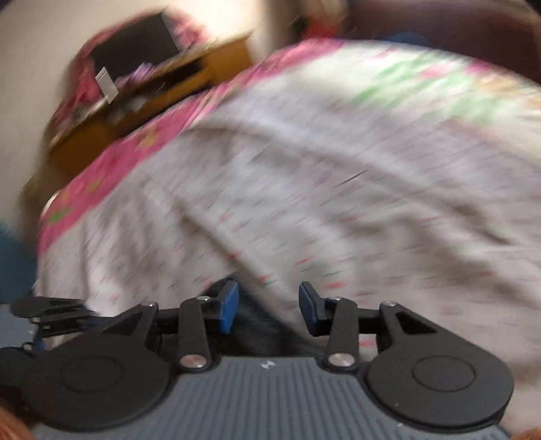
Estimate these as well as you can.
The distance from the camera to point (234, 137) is 44 cm.
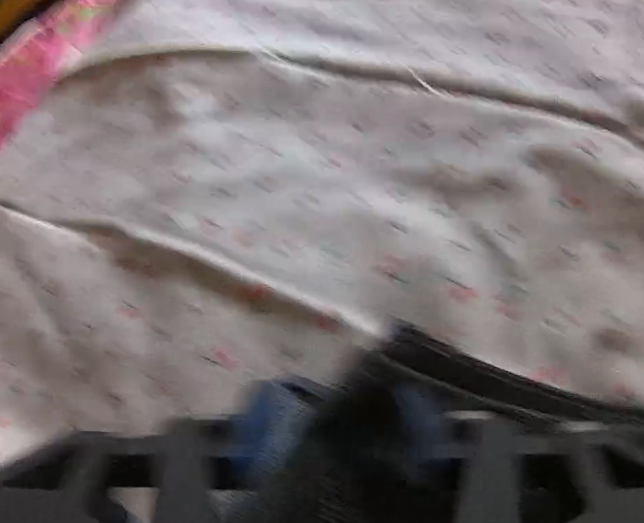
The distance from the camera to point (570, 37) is 34 cm.
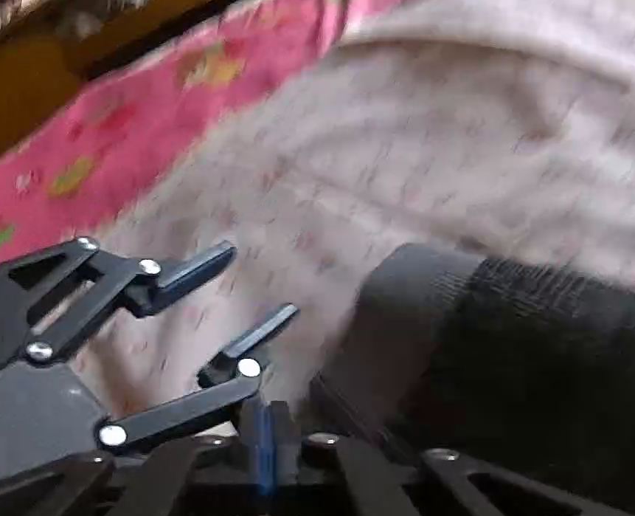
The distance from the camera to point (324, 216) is 35 cm.
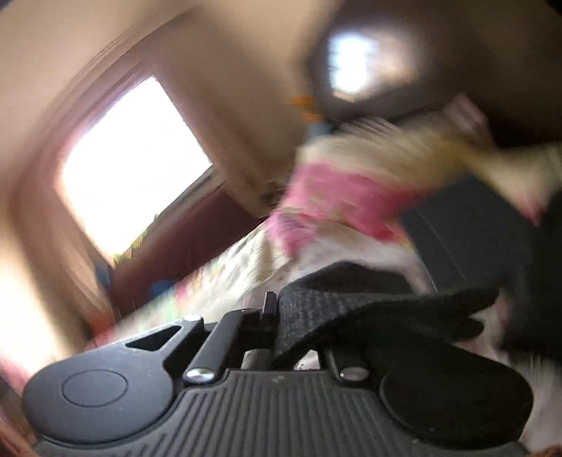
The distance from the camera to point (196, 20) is 181 cm.
